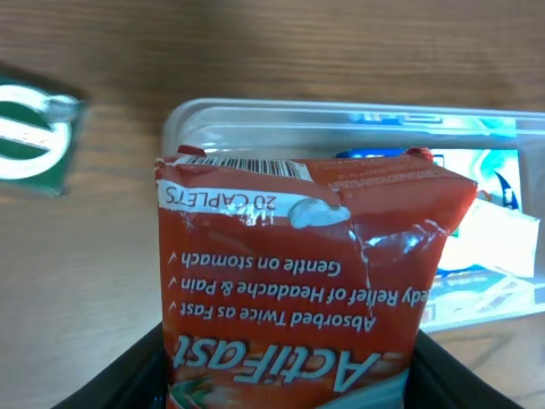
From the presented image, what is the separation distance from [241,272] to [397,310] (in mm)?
31

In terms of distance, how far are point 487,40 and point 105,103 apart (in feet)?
1.155

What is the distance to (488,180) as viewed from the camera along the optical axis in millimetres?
310

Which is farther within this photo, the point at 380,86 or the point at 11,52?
the point at 380,86

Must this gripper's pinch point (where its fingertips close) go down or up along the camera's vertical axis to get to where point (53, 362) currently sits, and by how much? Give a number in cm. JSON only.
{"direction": "down", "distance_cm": 7.3}

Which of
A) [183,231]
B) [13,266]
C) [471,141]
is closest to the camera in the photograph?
[183,231]

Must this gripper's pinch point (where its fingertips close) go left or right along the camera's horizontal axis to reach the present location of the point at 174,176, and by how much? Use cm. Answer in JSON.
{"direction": "left", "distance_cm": 1.8}

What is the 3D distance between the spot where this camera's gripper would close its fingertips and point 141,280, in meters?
0.194

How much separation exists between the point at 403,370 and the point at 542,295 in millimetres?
253

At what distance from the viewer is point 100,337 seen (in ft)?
0.840

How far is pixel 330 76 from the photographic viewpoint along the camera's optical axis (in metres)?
0.308

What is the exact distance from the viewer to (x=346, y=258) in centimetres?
7.0

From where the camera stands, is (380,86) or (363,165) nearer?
(363,165)

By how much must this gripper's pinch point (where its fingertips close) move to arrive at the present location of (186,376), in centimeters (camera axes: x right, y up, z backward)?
(-1.7, 0.0, 2.2)

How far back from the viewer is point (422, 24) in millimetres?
334

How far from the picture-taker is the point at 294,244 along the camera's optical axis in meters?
0.069

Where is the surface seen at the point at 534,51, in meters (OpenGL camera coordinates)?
(0.267, 0.156, -0.370)

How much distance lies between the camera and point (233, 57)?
0.285 metres

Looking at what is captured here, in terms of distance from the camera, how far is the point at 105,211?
25.8 cm

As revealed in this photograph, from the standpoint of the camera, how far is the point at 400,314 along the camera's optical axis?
72 millimetres

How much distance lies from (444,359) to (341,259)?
2.7 cm

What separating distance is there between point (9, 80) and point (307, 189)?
0.235m

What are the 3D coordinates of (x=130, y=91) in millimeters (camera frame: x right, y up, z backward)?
(-102, 81, -264)

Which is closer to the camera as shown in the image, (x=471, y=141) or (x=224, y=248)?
(x=224, y=248)

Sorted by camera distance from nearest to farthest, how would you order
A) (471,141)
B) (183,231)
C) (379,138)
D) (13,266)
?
(183,231) → (13,266) → (379,138) → (471,141)

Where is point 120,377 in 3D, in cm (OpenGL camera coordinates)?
(-2.6, -3.0, -6.3)

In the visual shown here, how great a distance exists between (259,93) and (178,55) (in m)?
0.066
